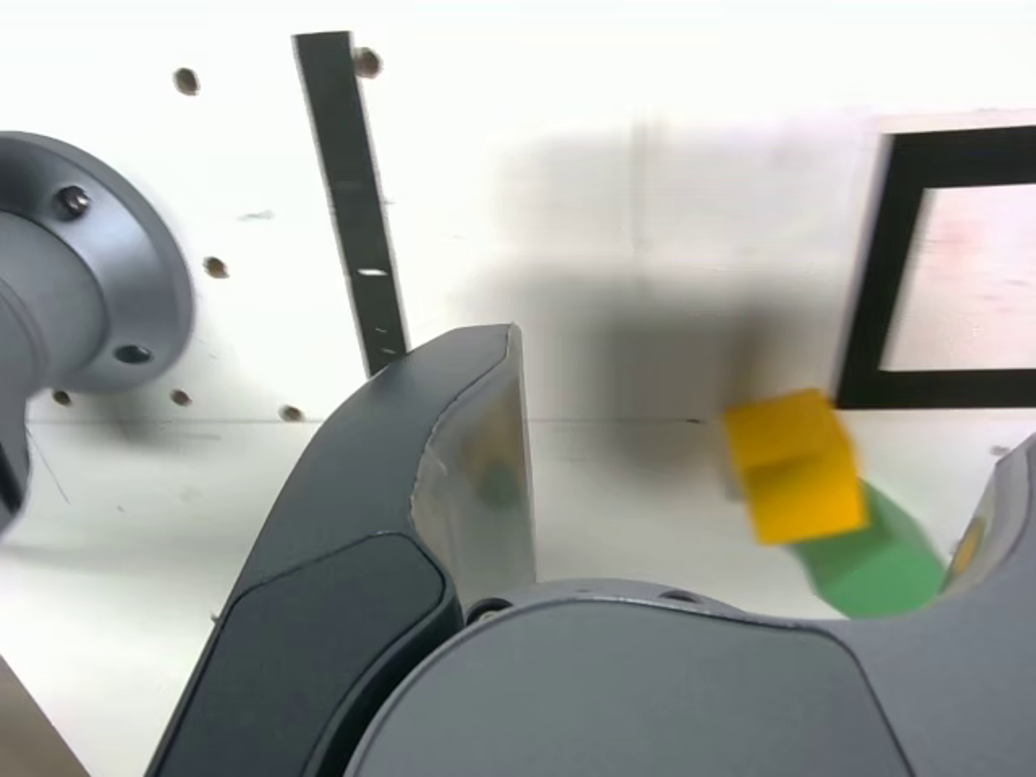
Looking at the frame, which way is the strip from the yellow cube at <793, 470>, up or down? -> Up.
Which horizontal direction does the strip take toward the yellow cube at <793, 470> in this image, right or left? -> Right.
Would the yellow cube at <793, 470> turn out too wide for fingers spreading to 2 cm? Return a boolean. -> True
